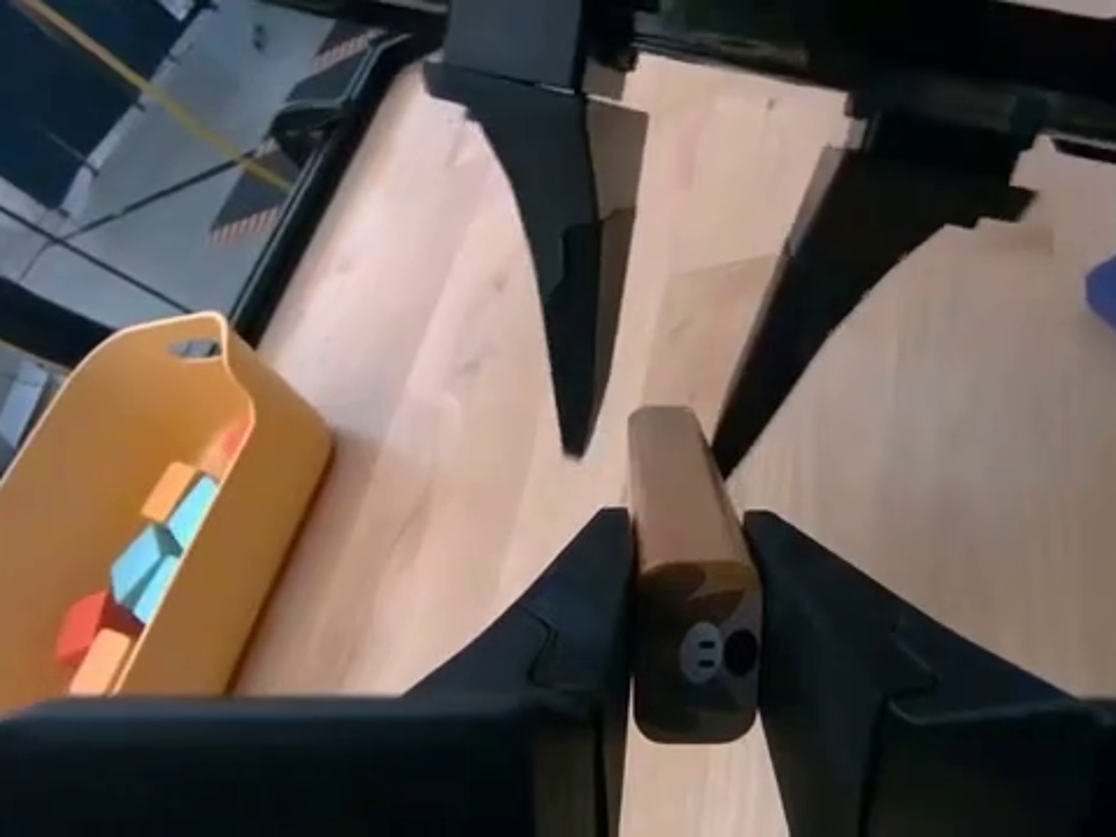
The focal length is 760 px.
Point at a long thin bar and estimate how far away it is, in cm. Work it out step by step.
Location: (684, 559)
Edges: (637, 576), (755, 573)
Size in the image = √((755 − 637)² + (576 − 573)²) = 118 px
True size ≈ 1.4 cm
Distance = focal length × true size / size in the image = 760 × 1.4 / 118 = 9.0 cm
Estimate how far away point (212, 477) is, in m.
0.376
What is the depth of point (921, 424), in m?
0.230
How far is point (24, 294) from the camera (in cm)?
279.5
